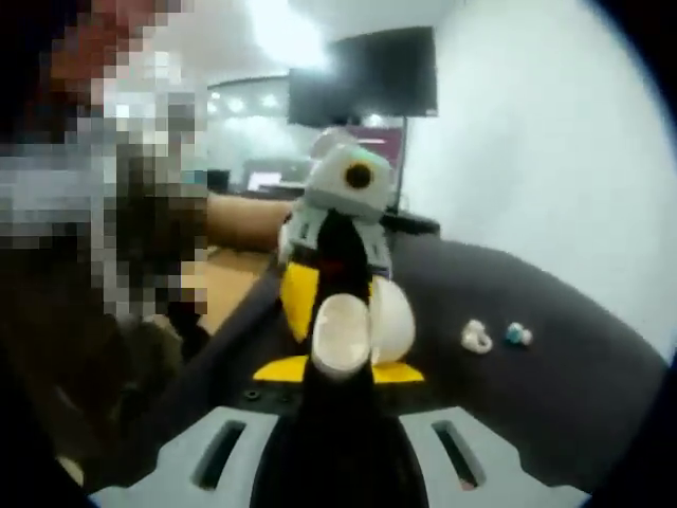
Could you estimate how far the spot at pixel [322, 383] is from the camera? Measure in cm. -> 10.3 cm
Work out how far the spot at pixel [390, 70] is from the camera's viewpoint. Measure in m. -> 0.540 m
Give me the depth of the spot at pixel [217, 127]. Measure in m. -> 2.258 m
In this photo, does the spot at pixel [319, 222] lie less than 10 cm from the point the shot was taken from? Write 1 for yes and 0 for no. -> 0
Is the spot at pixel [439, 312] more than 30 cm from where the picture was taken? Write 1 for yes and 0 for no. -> 0
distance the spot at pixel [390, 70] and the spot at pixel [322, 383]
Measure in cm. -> 82.9 cm
